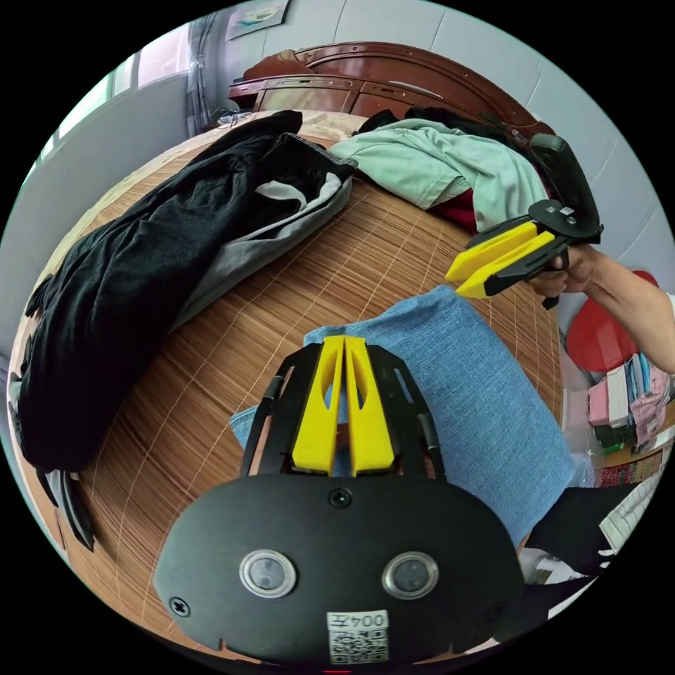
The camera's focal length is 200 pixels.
- farther one between point [325, 209] and point [356, 214]: point [356, 214]
- farther one between point [418, 376] and point [345, 172]: point [345, 172]
- farther one between point [344, 216] and point [249, 366]: point [344, 216]
- point [439, 332] range from camera (mm): 222
- Euclidean distance point [345, 172] to point [439, 332] (mm): 387
- point [418, 376] to point [325, 209] dist (mm): 304
